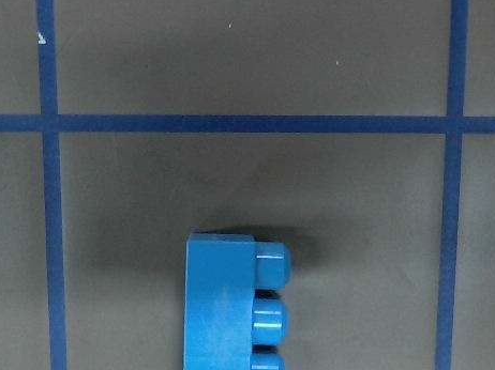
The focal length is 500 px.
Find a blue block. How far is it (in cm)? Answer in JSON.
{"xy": [227, 321], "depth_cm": 26.8}
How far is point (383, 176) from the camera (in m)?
0.29
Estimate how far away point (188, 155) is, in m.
0.29
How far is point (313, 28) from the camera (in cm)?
28.0
